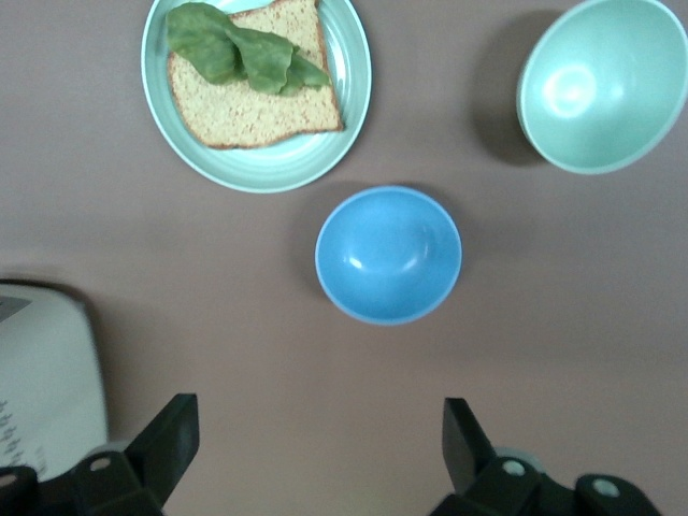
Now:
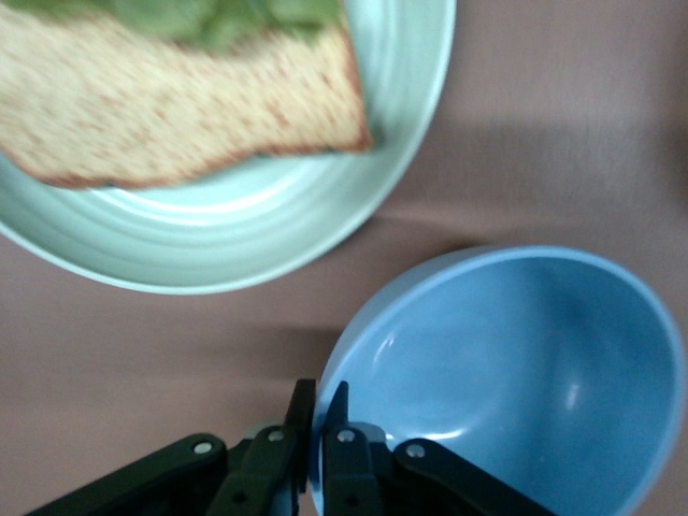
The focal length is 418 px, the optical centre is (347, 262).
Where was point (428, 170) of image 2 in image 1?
[368, 138]
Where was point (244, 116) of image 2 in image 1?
[291, 118]
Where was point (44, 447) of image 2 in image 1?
[192, 277]
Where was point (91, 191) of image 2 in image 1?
[229, 150]
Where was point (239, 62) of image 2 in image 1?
[289, 98]
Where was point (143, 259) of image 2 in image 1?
[247, 179]
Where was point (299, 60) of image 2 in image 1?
[313, 96]
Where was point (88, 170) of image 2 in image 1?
[228, 141]
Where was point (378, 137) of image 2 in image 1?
[345, 125]
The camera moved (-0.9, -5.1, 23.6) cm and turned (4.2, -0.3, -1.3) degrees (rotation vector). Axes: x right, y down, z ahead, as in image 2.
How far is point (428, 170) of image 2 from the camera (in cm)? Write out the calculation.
In image 1: (368, 138)
Lens distortion: small
Corrected for the turn = (368, 138) rotated by (-4.2, 0.3, 1.3) degrees = (372, 171)
Disparity in x = 372 - 428 = -56 px
Pixels from centre = 372 - 347 = 25 px
Depth = (focal length * move right - pixels from centre * move ahead) / disparity = (418 * (-0.9) - 25 * 23.6) / (-56) = (-376.2 - 590) / (-56) = -966.2 / (-56) = 17.3 cm
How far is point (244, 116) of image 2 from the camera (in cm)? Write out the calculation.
In image 1: (291, 118)
Lens distortion: small
Corrected for the turn = (291, 118) rotated by (-4.2, 0.3, 1.3) degrees = (297, 150)
Disparity in x = 297 - 244 = 53 px
Pixels from centre = 297 - 347 = -50 px
Depth = (focal length * move right - pixels from centre * move ahead) / disparity = (418 * (-0.9) - (-50) * 23.6) / 53 = (-376.2 - (-1180)) / 53 = 803.8 / 53 = 15.2 cm
